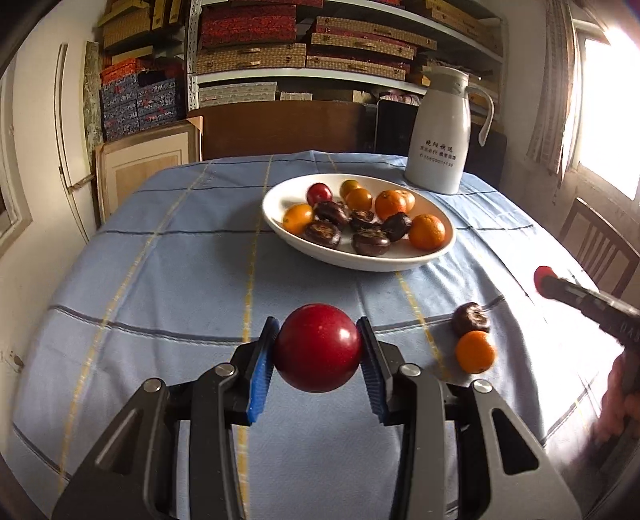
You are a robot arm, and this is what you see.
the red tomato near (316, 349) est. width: 3.6 cm
